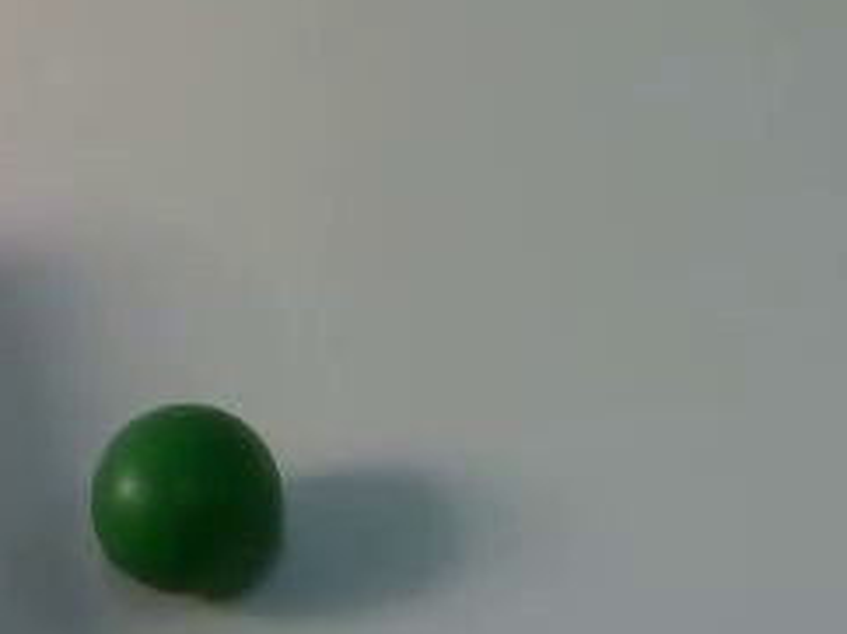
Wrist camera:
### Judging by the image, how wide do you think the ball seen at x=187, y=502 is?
4.3 cm

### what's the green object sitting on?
the green object is sitting on a pale greyish surface.

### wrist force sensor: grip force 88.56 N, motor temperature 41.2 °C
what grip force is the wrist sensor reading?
the grip force reads 88.56 N.

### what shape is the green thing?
it's round, like a ball.

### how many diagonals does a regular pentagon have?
five diagonals

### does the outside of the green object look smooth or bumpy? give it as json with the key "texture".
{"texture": "smooth"}

